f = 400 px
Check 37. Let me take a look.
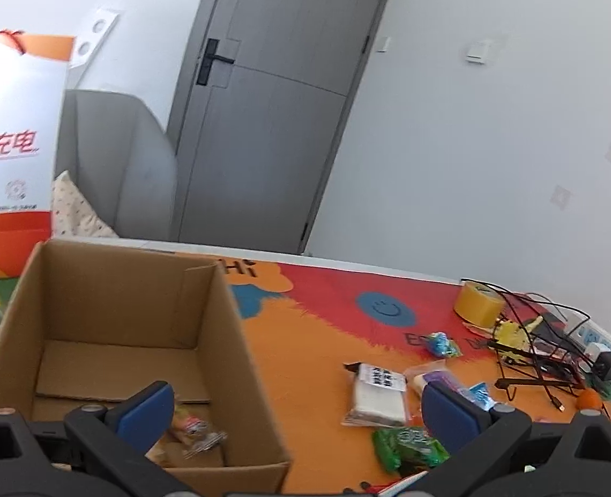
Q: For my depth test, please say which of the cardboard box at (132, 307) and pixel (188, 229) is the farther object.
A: Pixel (188, 229)
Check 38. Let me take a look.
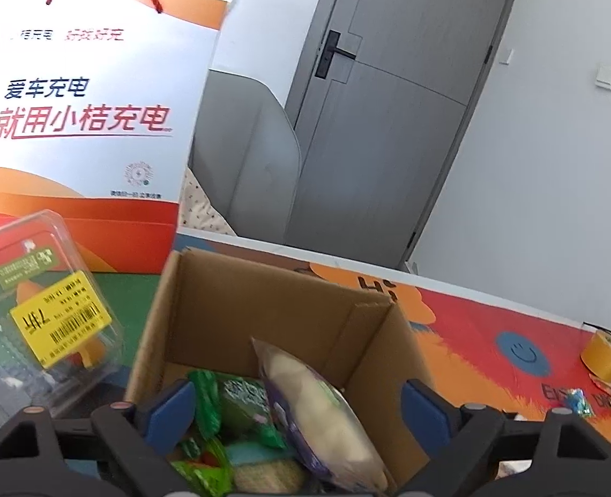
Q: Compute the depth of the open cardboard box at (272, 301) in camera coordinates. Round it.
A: 0.26 metres
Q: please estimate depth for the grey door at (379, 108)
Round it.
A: 1.79 metres
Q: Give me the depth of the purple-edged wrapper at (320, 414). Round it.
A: 0.21 metres
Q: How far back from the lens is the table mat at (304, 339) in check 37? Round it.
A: 0.44 metres
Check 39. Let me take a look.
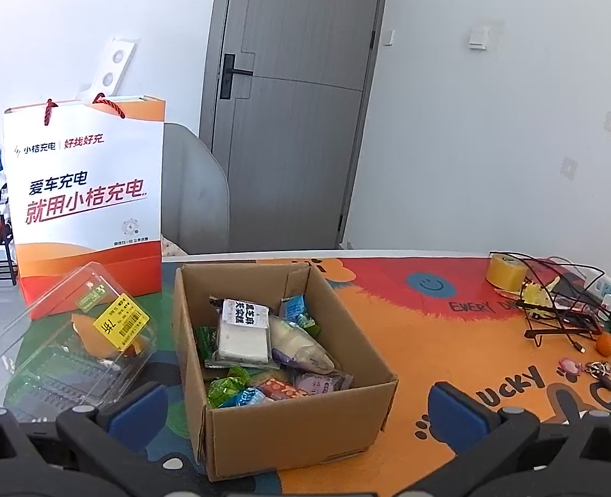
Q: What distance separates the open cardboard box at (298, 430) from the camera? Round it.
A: 0.27 metres
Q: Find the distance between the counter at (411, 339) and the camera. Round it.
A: 0.52 metres
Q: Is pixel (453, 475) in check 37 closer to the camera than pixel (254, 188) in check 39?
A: Yes
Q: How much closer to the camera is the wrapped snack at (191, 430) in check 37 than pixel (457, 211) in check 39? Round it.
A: 1.20 metres
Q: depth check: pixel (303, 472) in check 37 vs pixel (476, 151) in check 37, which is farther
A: Pixel (476, 151) in check 37
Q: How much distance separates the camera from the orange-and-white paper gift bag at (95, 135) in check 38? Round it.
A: 0.29 metres
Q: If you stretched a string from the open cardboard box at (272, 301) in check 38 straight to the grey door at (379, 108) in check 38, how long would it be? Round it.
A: 1.72 metres
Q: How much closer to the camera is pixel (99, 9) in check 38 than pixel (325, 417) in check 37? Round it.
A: 0.10 metres
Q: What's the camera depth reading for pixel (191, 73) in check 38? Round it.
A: 0.29 metres
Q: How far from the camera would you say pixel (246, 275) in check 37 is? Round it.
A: 0.53 metres
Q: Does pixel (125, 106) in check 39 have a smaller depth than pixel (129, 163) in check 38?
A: No
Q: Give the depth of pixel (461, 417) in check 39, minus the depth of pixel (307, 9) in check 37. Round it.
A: -1.60 metres
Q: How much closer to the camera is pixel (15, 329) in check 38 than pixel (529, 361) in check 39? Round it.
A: 0.33 metres
